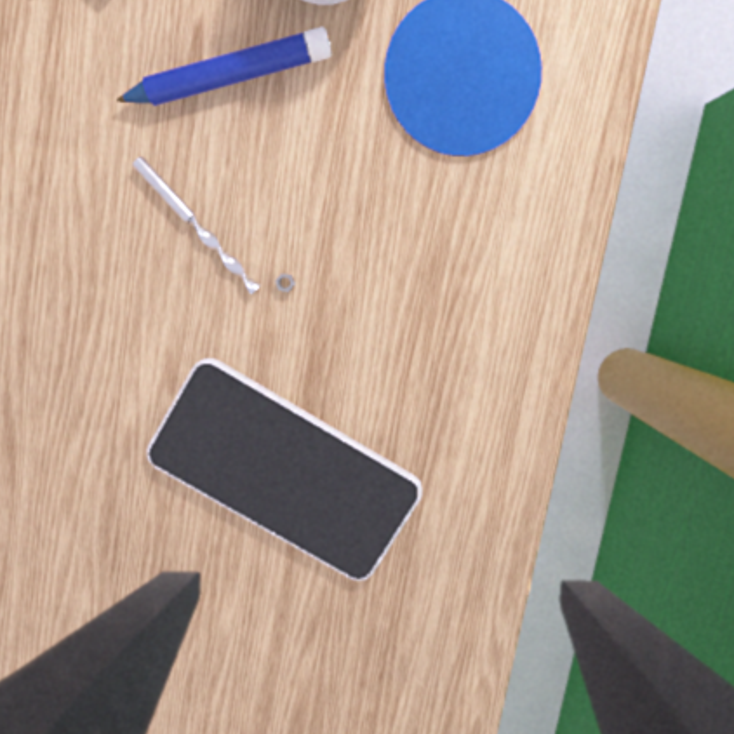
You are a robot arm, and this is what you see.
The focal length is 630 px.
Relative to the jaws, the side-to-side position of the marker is 0.084 m left.
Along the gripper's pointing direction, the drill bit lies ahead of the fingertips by 0.264 m.
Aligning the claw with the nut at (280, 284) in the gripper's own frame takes 0.063 m left and 0.035 m up.
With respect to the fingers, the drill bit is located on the left.
